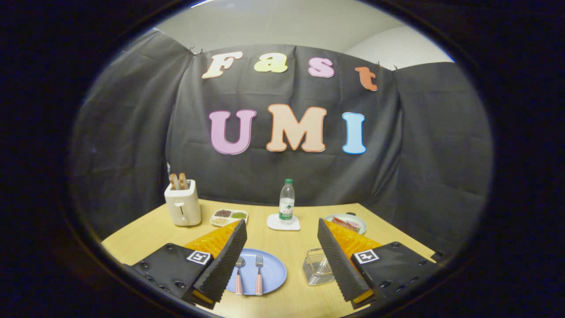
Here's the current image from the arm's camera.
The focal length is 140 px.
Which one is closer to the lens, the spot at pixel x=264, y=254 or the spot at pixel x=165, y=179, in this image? The spot at pixel x=264, y=254
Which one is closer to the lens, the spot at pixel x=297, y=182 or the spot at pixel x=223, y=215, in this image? The spot at pixel x=223, y=215
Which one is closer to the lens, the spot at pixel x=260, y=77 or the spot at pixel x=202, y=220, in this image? The spot at pixel x=202, y=220
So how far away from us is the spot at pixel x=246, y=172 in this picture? ~81.8 cm
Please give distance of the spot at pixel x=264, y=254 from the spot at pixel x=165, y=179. ~92.5 cm
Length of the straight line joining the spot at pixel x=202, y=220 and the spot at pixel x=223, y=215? ~10.4 cm
